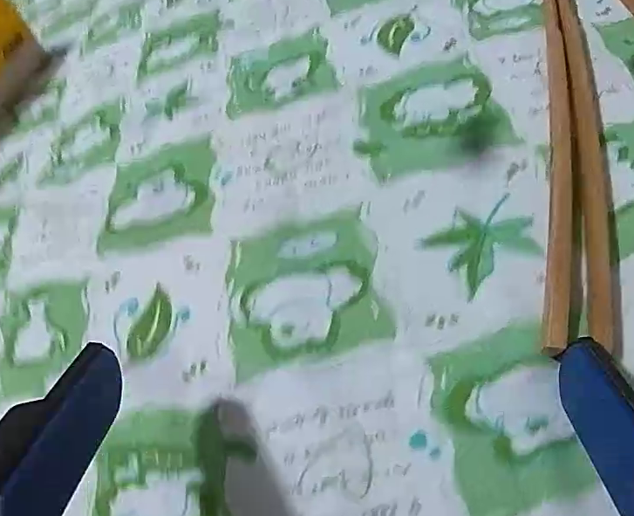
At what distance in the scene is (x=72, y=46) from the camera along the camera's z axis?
0.28 metres

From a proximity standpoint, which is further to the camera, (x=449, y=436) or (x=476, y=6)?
(x=476, y=6)

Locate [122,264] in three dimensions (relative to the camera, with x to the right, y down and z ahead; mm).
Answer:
(-64, 3, 170)

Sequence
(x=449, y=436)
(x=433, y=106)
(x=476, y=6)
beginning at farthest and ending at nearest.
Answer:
(x=476, y=6) → (x=433, y=106) → (x=449, y=436)

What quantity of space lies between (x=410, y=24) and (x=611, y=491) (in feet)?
0.57

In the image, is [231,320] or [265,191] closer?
[231,320]

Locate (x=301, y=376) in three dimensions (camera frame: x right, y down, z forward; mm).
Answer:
(-4, 30, 132)

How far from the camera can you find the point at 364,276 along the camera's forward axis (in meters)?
0.14

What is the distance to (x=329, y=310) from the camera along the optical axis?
140 mm

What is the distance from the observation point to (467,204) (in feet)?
0.47

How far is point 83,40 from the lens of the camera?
0.28 metres

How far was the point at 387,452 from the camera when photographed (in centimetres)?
11.6

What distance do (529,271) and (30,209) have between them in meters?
0.19

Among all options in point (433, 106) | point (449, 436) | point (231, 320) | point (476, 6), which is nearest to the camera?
point (449, 436)

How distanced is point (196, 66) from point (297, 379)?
150 mm

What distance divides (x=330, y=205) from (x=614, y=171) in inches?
3.30

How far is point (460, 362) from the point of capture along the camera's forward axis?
0.12m

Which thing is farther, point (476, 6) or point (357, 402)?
point (476, 6)

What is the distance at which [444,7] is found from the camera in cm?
19.2

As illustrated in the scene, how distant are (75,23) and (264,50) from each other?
17.1 centimetres

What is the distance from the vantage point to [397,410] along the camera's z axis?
12.1 centimetres

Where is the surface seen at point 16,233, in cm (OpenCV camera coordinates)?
(-12.5, -0.7, 19.7)
